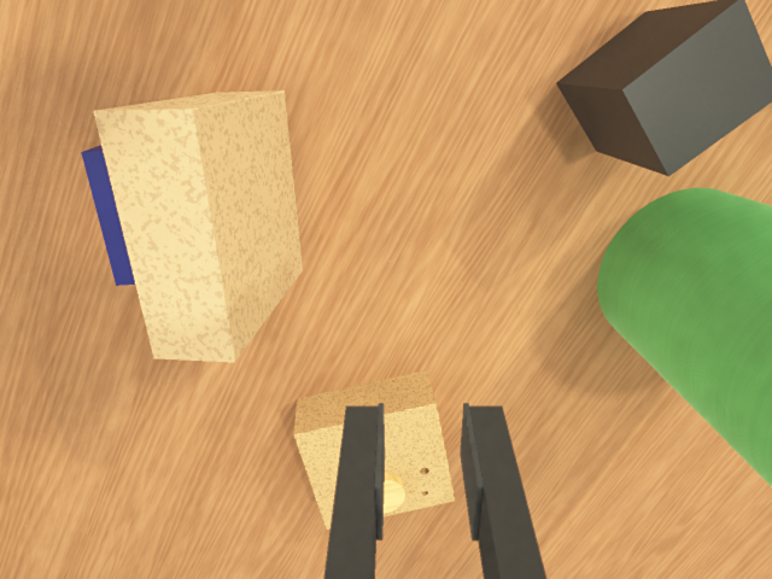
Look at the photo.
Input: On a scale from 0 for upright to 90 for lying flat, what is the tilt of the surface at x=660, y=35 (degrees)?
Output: 0°
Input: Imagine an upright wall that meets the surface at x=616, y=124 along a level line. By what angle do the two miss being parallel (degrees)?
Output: 0°
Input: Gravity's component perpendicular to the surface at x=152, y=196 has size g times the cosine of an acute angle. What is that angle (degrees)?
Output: 13°
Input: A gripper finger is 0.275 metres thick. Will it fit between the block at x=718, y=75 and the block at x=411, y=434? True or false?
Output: False
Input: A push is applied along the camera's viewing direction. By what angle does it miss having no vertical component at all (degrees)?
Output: 66°
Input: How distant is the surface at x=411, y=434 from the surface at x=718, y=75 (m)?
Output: 0.257 metres
